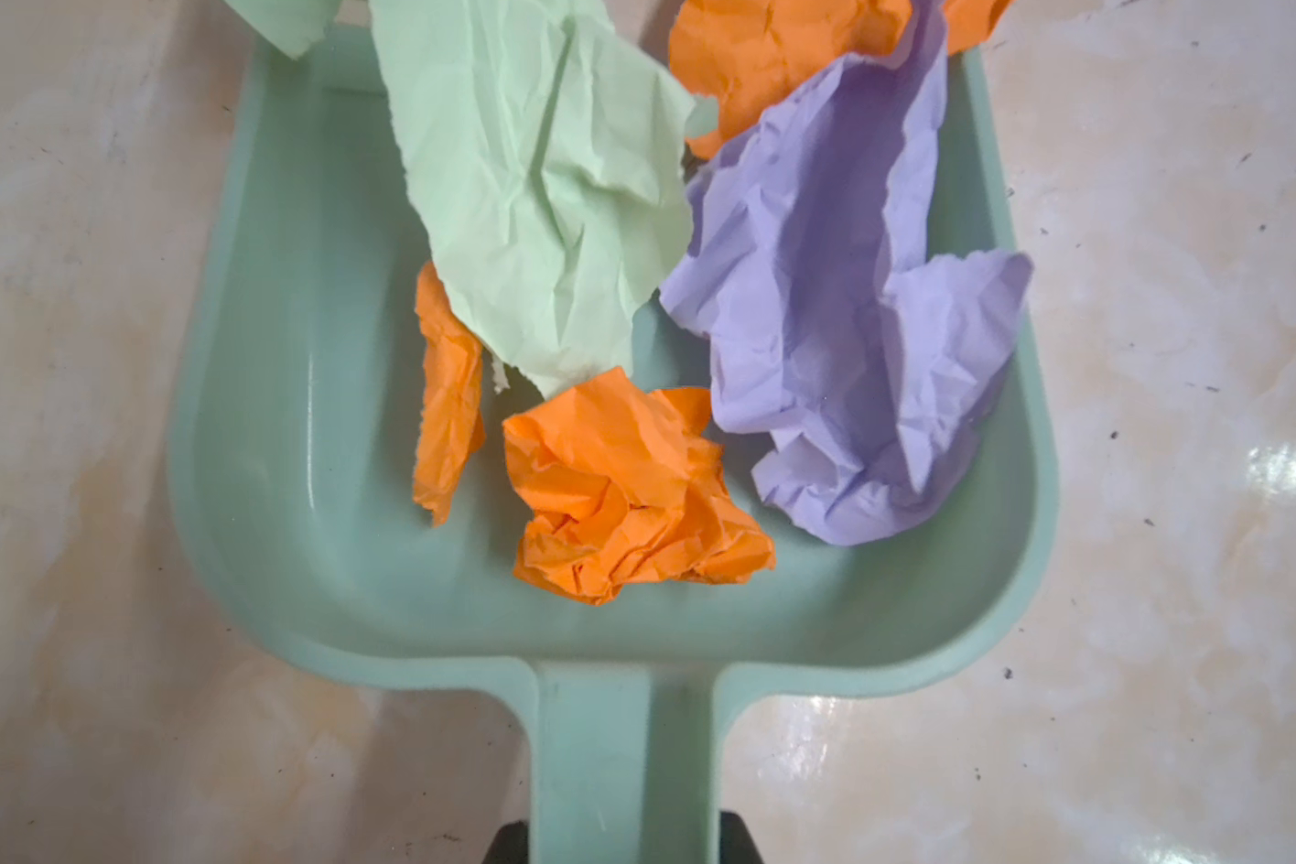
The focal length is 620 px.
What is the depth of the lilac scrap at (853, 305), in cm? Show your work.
True span ≈ 8.2 cm
Edges: (786, 98), (924, 520)
Apparent span = √((924 − 786)² + (520 − 98)²) = 444 px
Depth = focal length × true span ÷ apparent span = 620 × 8.2 ÷ 444 = 11.5 cm
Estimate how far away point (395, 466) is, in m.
0.125
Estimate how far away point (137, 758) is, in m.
0.135
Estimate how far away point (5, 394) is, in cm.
13.4
